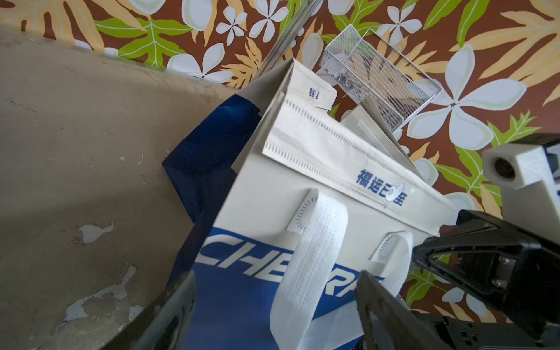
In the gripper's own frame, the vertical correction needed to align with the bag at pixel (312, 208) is 2.1 cm up.
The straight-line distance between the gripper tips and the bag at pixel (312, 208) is 3.9 cm.
